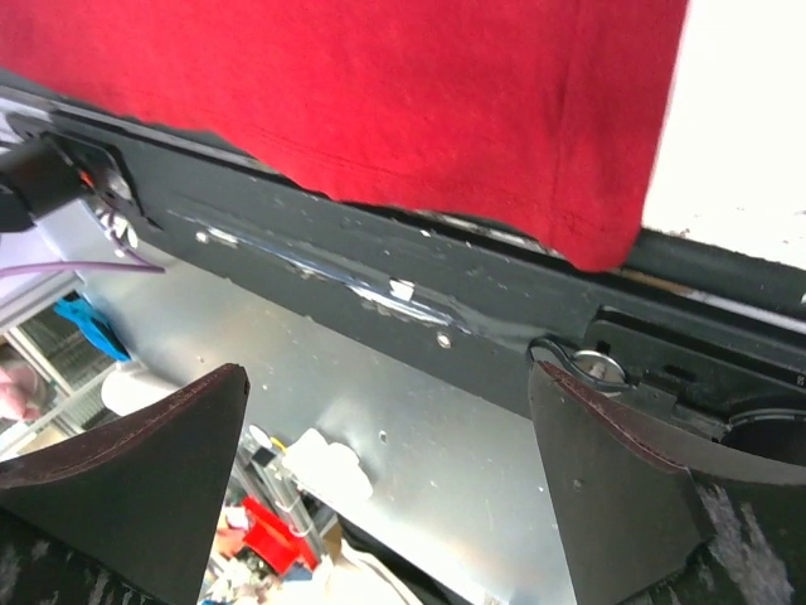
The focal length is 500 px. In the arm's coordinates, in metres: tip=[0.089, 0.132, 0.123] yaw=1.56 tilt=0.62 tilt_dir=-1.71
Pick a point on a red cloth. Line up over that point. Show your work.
Red cloth: at (513, 112)
Going straight down, the gripper lands at: (540, 198)
Gap right in the image ~ -0.016 m
Gap up in the image ~ 0.034 m
Image right, in the arm's axes = (cos(yaw), sin(yaw)) = (cos(1.56), sin(1.56)) = (0.011, 1.000)
Image up, in the arm's axes = (-sin(yaw), cos(yaw)) = (-1.000, 0.011)
Move = gap right * image right + gap up * image up = -0.016 * (0.011, 1.000) + 0.034 * (-1.000, 0.011) = (-0.034, -0.016) m
Target = tip + move = (0.089, 0.132) + (-0.034, -0.016) = (0.055, 0.116) m
Distance to move = sqrt((-0.034)**2 + (-0.016)**2) = 0.038 m
Lined up already (within 0.02 m)? 0.038 >= 0.02, so no
